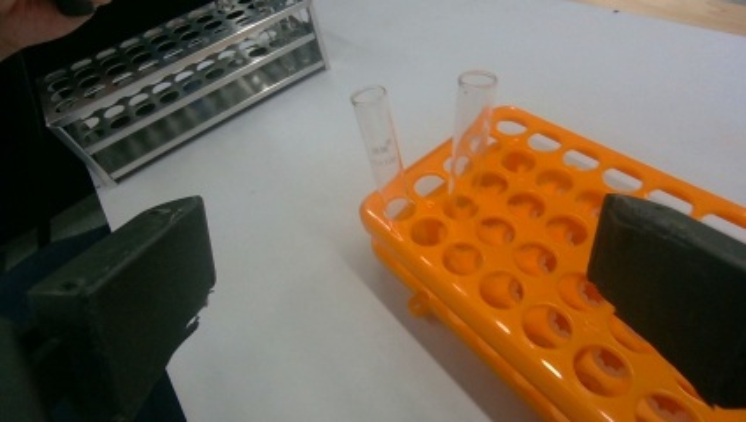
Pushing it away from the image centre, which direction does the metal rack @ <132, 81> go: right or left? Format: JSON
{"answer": "left"}
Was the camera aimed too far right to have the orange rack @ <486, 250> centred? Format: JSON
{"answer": "no"}
